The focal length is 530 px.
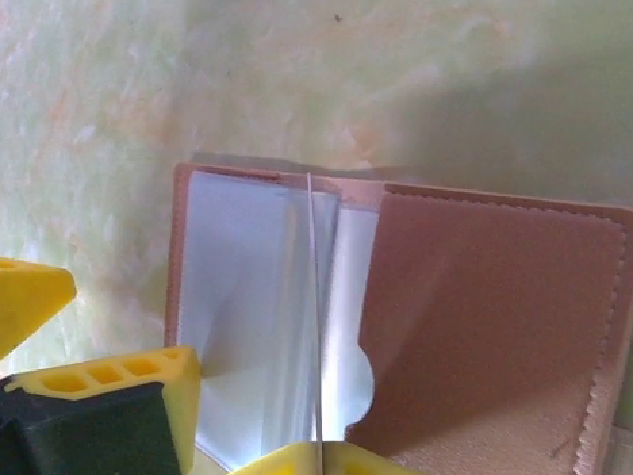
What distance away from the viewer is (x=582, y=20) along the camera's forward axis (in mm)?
108

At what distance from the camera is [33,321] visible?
23.2 cm

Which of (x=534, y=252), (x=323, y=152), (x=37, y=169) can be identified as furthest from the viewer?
(x=37, y=169)

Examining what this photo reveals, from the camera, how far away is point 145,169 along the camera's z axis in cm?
23.6

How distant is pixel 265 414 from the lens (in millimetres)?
163

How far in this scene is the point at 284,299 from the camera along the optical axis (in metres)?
0.157

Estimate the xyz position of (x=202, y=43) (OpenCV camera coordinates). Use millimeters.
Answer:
(-44, -75, 206)

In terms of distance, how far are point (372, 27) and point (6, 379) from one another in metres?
0.134

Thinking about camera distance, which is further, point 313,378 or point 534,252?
point 313,378

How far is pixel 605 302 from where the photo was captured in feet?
0.334

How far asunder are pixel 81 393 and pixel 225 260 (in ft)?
0.209

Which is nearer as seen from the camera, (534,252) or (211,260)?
(534,252)

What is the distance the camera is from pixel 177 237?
0.694ft

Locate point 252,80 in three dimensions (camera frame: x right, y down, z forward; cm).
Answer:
(-2.2, -5.4, 18.4)

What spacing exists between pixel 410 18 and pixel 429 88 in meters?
0.020

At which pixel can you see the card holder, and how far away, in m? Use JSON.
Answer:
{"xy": [497, 315], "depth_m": 0.114}

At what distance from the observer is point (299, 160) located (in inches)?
6.52

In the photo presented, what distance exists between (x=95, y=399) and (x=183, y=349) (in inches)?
1.77
